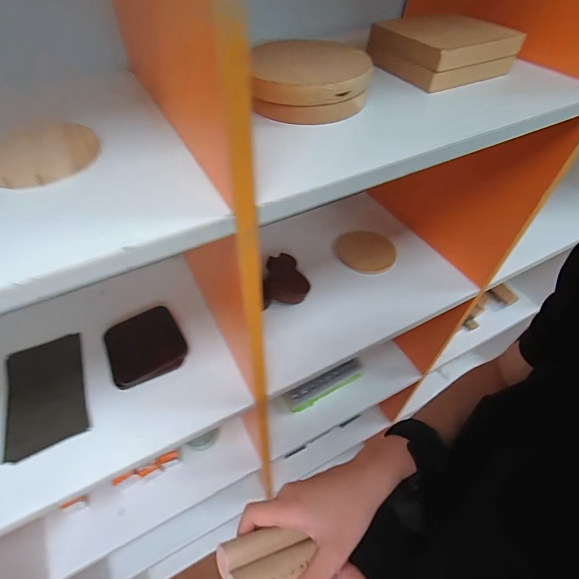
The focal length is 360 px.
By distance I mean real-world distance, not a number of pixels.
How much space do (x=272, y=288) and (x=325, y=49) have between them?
31.2cm

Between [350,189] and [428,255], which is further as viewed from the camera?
[428,255]

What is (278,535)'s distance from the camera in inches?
12.09

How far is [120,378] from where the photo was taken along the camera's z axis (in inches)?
18.18

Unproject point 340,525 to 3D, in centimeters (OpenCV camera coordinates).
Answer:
(4.1, 19.2, 30.1)

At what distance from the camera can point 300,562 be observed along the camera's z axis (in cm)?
29.3

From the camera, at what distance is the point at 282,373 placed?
1.794ft

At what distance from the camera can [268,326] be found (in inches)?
21.72

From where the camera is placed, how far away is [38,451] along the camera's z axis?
1.341 ft

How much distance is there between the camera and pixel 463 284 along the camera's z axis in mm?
598

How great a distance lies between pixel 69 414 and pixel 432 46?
22.28 inches

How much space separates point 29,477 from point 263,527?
0.28 m

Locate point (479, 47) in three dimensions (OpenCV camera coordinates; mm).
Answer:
(177, -227, 337)

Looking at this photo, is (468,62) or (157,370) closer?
(468,62)

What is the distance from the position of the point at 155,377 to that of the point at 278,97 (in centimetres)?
37.0

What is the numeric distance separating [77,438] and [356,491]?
328mm

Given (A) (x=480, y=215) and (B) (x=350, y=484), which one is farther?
(A) (x=480, y=215)

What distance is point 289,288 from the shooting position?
543mm

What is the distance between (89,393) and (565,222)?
0.92 m

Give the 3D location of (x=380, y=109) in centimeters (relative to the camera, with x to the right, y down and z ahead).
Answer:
(9.0, -17.8, 35.4)

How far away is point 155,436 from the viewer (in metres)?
0.43

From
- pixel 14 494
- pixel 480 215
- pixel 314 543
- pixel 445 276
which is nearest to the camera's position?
pixel 314 543

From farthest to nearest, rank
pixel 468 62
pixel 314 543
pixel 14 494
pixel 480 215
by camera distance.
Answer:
pixel 480 215, pixel 14 494, pixel 468 62, pixel 314 543
